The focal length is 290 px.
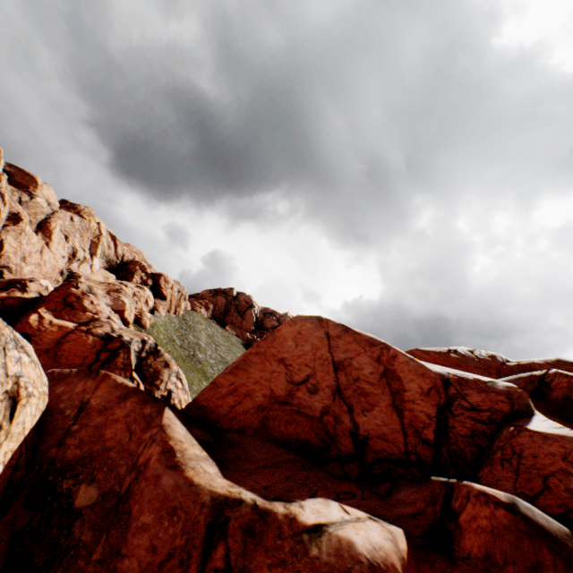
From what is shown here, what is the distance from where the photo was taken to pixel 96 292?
31.1m

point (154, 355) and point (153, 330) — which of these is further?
point (153, 330)

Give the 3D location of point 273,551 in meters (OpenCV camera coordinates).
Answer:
(-0.35, 7.19, 7.79)

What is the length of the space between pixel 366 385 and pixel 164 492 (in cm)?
1395

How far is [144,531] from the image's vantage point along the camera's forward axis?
8.29 metres

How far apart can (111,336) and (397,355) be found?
1855 cm

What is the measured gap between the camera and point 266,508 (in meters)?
8.92

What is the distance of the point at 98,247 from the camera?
36.2 meters

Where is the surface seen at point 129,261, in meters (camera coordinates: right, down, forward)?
(-25.62, -4.01, 46.72)

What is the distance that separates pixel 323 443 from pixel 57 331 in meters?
16.5

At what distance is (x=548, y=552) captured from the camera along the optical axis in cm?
777

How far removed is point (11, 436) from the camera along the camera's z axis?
380 inches

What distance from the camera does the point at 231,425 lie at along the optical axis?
57.4 feet

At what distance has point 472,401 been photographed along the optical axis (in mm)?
17156

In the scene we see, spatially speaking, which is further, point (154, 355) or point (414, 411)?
point (154, 355)

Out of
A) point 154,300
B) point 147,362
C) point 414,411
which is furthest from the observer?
point 154,300

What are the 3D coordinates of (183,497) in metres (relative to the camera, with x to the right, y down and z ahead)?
(-3.18, 6.48, 8.80)

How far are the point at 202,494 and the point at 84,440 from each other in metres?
6.16

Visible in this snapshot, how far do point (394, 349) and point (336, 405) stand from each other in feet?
18.5

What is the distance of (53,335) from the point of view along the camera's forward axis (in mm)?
15812

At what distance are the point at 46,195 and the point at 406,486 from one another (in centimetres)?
3255

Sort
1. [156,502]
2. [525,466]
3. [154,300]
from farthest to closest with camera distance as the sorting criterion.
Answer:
[154,300] > [525,466] > [156,502]

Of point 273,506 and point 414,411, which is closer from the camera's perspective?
point 273,506
